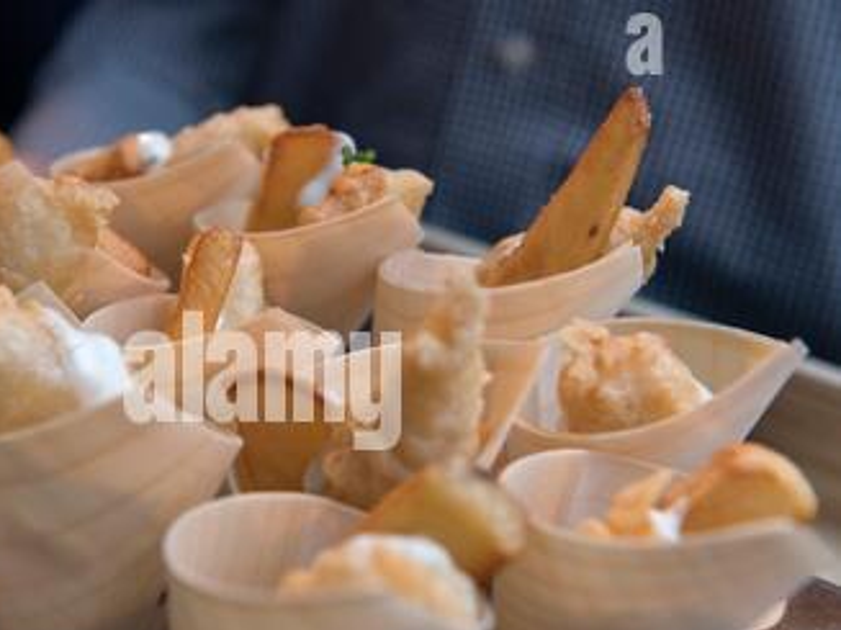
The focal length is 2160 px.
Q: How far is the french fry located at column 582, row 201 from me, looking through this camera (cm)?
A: 47.5 centimetres
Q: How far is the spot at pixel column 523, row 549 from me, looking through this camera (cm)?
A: 38.7 centimetres
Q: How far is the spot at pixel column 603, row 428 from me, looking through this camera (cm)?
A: 44.3 centimetres
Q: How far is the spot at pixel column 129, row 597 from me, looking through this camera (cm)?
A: 42.9 centimetres
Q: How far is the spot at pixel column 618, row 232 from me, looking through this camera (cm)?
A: 49.4 centimetres
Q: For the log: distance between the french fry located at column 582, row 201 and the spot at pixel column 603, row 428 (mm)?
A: 59 millimetres
